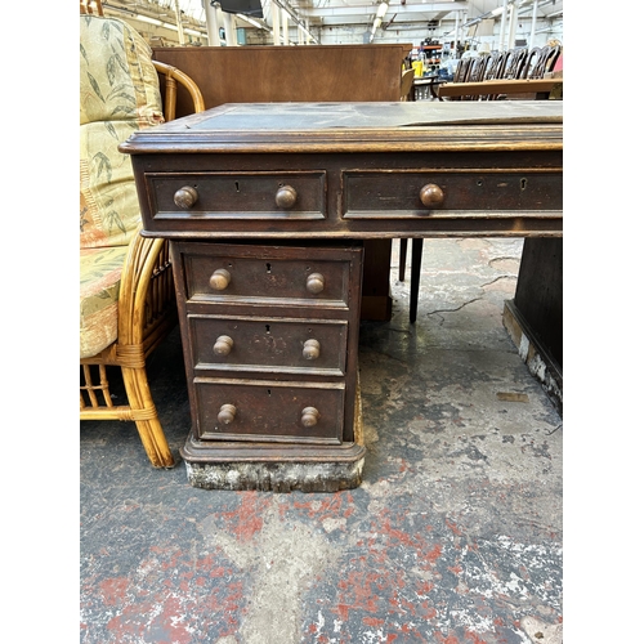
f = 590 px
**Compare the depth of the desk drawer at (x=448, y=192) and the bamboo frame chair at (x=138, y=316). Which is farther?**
bamboo frame chair

